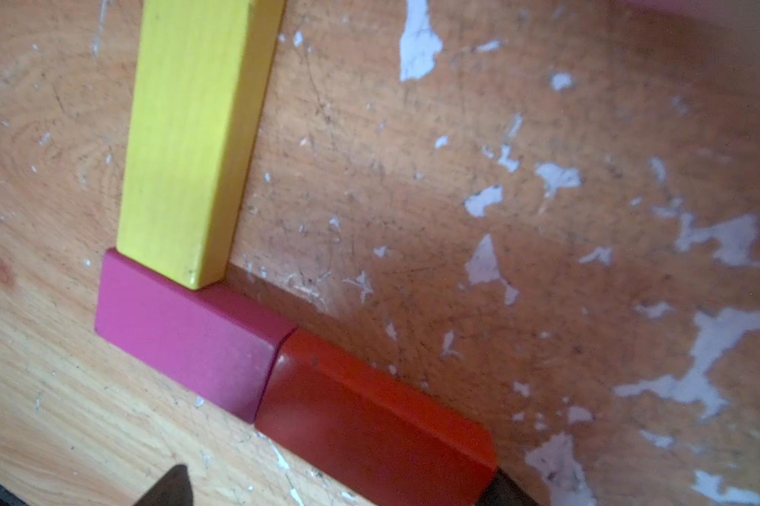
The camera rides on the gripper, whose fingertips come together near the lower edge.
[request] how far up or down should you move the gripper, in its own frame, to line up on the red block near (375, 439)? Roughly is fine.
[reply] Up: 17 millimetres
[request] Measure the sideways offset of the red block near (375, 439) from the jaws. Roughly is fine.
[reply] Right: 11 millimetres
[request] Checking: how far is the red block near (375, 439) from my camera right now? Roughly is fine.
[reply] 87 millimetres
